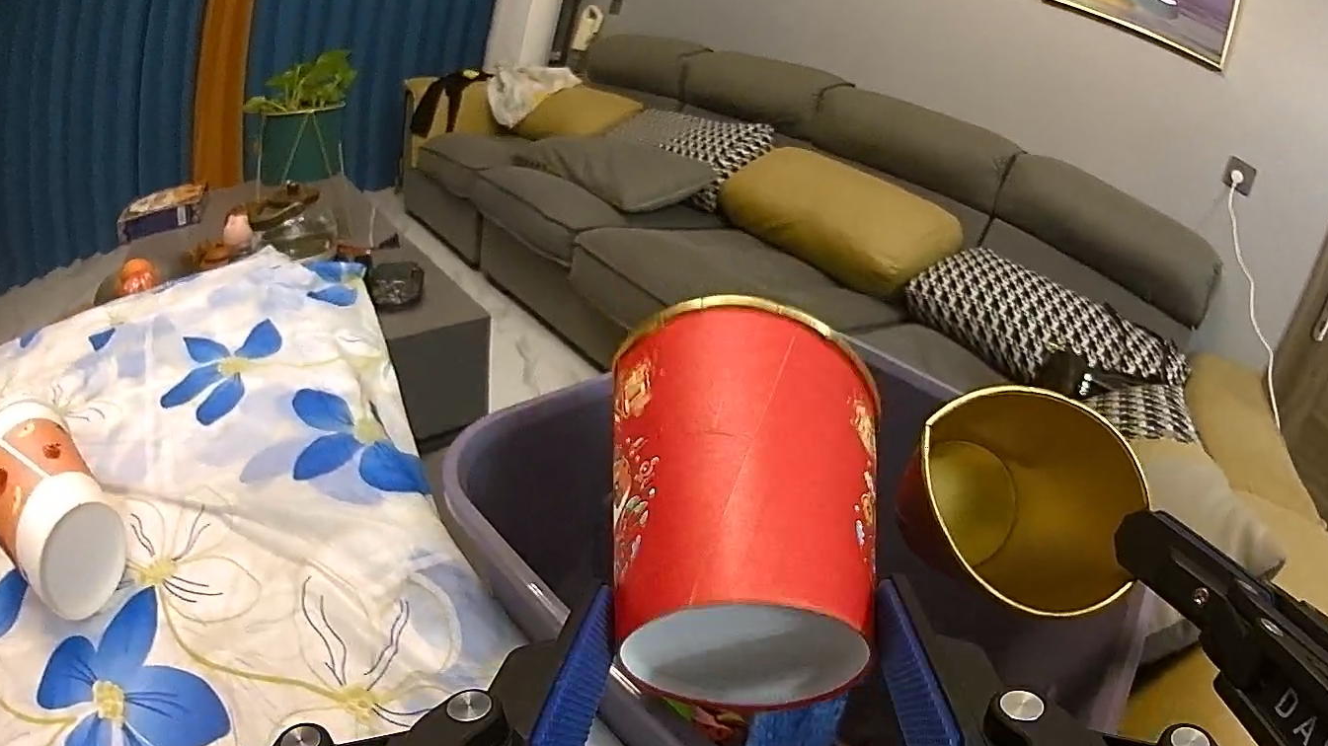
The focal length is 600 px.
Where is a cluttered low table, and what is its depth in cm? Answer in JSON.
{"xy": [262, 231], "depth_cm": 57.7}
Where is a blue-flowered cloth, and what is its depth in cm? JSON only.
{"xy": [262, 566], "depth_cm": 17.7}
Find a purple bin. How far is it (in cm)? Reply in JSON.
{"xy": [504, 497], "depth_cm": 22.0}
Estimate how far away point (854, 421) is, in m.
0.132
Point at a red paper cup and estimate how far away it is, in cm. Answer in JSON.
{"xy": [745, 487], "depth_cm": 11.1}
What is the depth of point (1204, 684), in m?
0.333
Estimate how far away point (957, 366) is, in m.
1.212
